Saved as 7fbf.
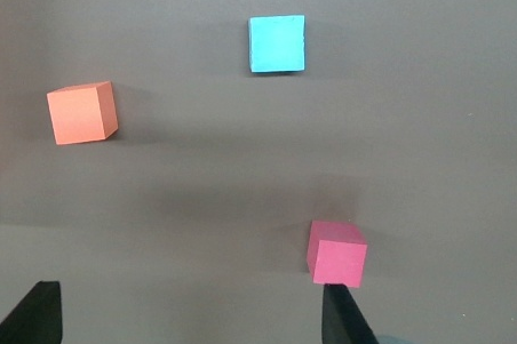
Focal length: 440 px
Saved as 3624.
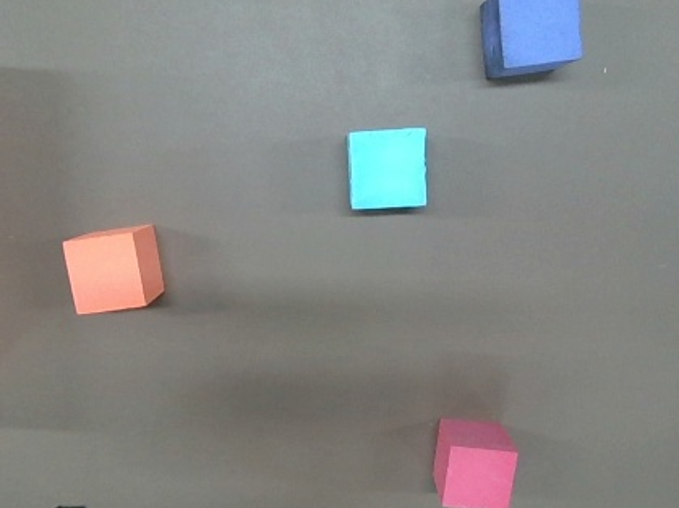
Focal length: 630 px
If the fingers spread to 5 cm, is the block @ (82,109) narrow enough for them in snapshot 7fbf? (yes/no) No.
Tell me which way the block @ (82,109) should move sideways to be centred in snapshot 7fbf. Right.
